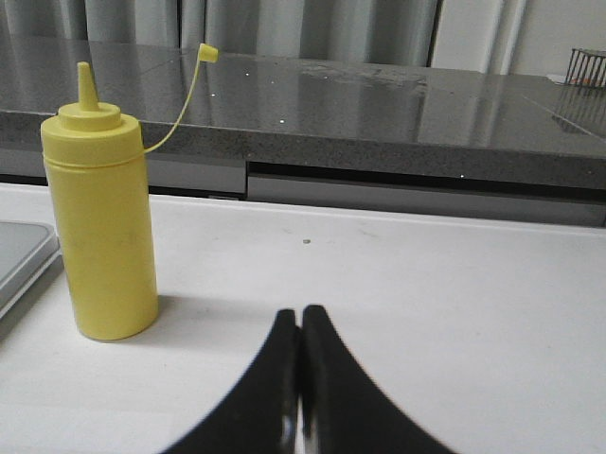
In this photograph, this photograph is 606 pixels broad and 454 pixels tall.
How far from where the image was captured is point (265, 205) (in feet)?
1.944

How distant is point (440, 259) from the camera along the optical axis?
500 millimetres

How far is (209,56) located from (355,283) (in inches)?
9.92

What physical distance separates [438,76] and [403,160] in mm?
535

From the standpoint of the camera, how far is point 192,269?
456mm

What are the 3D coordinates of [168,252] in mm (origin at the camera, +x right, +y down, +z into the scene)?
(-136, 37, 482)

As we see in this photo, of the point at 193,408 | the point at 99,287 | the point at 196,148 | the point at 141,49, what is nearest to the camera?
the point at 193,408

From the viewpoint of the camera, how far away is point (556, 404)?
0.331m

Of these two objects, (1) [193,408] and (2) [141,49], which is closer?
(1) [193,408]

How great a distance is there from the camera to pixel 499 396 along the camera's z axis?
33.5cm

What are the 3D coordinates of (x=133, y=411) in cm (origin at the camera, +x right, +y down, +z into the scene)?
(-10.7, 12.7, 30.4)

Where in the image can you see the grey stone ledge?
(380,114)

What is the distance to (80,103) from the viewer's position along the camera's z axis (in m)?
0.303

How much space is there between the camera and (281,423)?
6.8 cm

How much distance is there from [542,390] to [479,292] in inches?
4.71

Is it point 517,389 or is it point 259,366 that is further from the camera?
point 517,389

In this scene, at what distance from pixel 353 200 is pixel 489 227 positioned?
16.8cm

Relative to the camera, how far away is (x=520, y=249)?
531 millimetres
